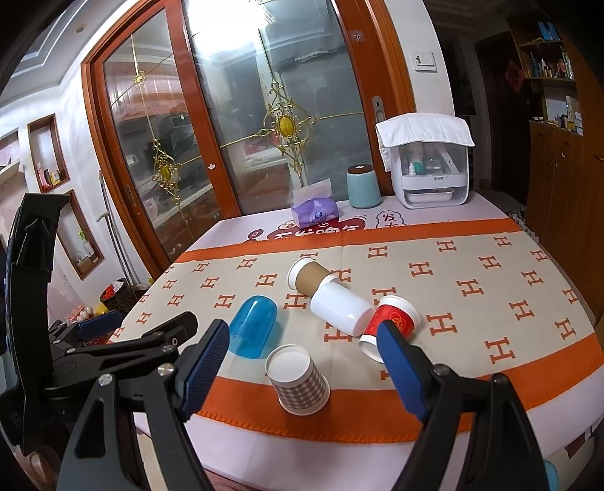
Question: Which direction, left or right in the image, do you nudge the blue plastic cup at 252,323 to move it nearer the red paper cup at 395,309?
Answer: right

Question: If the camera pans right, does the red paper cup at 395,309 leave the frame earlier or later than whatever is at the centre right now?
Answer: later

